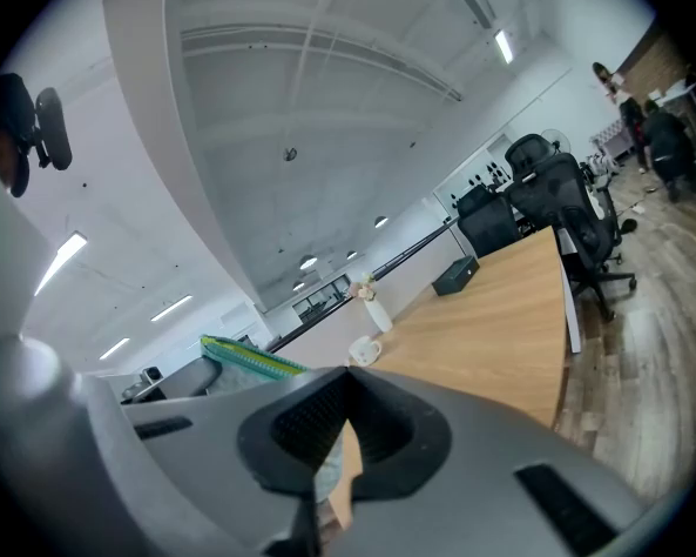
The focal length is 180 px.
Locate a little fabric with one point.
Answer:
(333, 460)

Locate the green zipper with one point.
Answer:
(254,357)

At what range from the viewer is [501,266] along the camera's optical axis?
24.67 inches

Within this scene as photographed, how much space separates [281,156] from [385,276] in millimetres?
2916

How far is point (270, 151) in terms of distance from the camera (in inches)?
92.72

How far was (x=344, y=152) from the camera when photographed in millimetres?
3270

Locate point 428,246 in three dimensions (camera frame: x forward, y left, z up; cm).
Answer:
(127.3, -61.7, 24.6)

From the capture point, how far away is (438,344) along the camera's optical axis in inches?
18.90

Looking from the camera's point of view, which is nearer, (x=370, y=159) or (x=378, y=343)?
(x=378, y=343)

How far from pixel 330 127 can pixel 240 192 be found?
1.951 meters

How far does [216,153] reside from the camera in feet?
5.874

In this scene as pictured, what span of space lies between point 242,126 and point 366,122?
232.6 centimetres

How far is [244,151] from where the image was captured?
205.9cm

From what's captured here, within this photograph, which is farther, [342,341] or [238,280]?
[238,280]

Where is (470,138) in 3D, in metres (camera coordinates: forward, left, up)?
(3.453, -3.271, 3.766)

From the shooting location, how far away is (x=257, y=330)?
4779 mm

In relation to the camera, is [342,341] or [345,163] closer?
[342,341]

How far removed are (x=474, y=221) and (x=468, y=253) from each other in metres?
0.311

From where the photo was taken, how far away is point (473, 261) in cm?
78.8
